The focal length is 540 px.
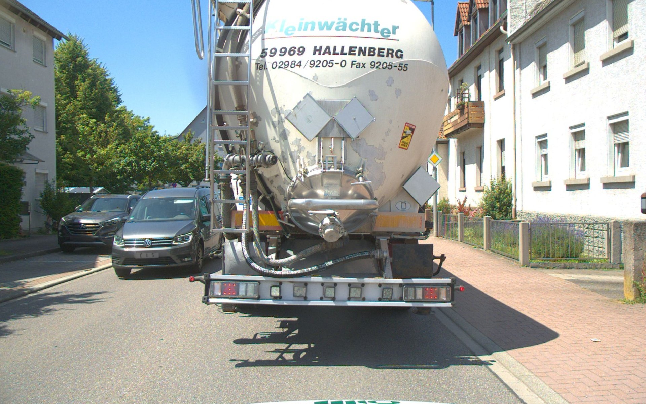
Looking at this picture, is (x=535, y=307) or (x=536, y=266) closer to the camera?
(x=535, y=307)

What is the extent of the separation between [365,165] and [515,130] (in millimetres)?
16130

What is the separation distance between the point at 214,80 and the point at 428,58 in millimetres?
2098

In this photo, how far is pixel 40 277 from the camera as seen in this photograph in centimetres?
1112

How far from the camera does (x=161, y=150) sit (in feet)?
90.1

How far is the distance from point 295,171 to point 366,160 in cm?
68

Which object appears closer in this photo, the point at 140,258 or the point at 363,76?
the point at 363,76

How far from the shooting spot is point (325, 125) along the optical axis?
16.5 ft

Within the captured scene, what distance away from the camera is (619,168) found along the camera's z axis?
13.6 m

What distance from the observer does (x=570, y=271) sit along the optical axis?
36.0ft

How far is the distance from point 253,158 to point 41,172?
21.2 m

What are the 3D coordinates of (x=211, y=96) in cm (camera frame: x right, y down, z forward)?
(-120, -100, 555)

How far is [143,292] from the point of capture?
921 cm

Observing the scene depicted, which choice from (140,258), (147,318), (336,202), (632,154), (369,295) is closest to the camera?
(336,202)

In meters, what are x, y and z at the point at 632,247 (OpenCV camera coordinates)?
(4.25, 0.65, 7.59)

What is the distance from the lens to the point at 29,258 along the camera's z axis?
14.3 meters

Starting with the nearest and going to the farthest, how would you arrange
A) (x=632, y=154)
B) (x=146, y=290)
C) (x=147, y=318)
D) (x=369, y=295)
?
(x=369, y=295) → (x=147, y=318) → (x=146, y=290) → (x=632, y=154)

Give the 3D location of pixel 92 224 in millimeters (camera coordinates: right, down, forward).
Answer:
(-6645, 695, 15276)

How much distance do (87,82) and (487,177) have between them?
3258cm

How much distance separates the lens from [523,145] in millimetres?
19277

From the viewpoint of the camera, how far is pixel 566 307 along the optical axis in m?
7.35

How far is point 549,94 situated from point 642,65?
191 inches

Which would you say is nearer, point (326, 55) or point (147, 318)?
point (326, 55)
